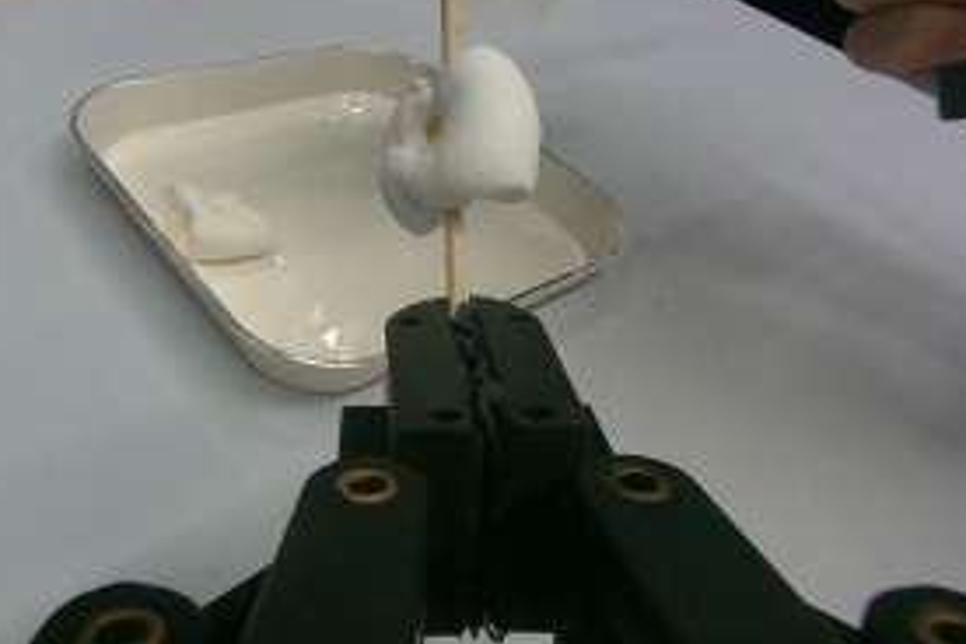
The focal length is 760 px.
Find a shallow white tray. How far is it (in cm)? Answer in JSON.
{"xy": [257, 131], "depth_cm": 28.6}
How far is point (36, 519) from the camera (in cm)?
16.3
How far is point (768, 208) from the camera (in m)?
0.326
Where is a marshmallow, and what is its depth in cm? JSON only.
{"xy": [218, 229], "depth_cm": 22.0}
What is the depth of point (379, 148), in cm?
29.4
